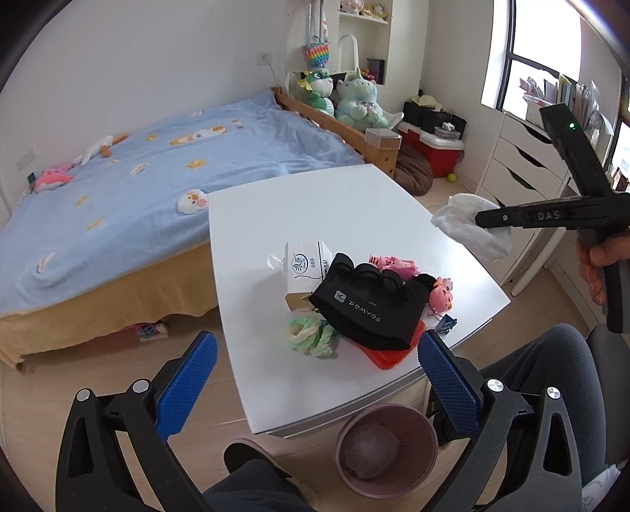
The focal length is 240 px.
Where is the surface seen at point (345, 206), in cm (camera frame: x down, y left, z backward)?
(-9.5, -4.4, -36.9)

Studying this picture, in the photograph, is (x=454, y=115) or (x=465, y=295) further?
(x=454, y=115)

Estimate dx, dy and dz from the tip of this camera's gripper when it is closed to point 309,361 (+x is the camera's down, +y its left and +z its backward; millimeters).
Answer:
(51, 7, -79)

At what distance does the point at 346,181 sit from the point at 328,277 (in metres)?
0.27

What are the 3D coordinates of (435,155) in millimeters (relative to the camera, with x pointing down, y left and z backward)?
(-721, -762, -1316)

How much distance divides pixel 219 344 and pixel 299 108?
0.99 meters

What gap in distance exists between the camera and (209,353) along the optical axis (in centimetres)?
9.8

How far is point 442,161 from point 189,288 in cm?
161.4

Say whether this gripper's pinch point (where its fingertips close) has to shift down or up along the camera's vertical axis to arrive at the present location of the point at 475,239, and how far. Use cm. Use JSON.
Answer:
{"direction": "up", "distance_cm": 6.1}

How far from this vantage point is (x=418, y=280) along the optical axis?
0.25 meters

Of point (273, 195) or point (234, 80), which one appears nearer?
point (273, 195)

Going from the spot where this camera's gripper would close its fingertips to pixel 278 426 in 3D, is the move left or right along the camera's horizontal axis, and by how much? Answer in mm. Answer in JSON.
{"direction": "left", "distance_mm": 32}

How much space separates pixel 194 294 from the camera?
1.831ft

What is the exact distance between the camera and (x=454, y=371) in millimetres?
73

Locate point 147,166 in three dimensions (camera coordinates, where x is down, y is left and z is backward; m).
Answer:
(-0.382, 0.644, -0.693)

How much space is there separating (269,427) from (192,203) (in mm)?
472

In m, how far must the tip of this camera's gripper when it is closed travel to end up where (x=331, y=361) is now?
0.10

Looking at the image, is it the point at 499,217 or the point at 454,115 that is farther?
the point at 454,115

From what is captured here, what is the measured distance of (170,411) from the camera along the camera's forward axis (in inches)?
2.38

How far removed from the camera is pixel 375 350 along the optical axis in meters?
0.20

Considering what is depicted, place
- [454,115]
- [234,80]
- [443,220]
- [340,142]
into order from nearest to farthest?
[443,220] → [340,142] → [234,80] → [454,115]

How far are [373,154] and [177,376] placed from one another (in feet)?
1.82

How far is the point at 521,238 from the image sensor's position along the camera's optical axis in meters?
0.71

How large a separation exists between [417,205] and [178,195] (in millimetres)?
516

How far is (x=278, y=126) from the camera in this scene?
33.50 inches

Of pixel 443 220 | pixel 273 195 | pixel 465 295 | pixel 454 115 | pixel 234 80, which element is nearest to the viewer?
pixel 443 220

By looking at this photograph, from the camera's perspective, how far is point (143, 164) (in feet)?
2.35
